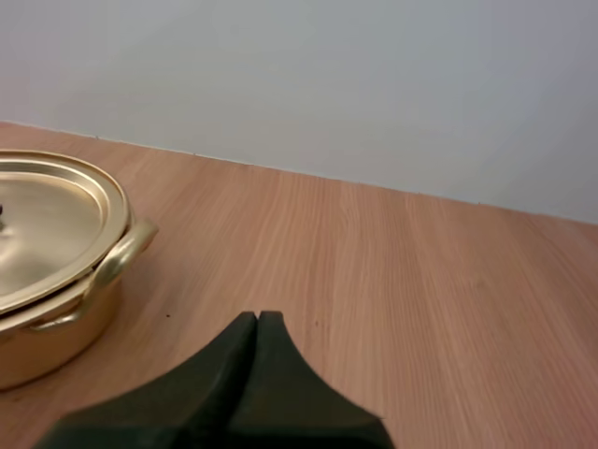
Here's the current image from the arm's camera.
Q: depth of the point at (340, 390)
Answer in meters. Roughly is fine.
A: 0.24 m
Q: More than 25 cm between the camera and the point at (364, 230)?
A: yes
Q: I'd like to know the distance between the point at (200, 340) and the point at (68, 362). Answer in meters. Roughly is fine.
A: 0.08 m
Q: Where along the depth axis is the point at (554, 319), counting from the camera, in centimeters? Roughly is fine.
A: 32 cm
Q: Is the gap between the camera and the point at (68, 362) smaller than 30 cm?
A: yes
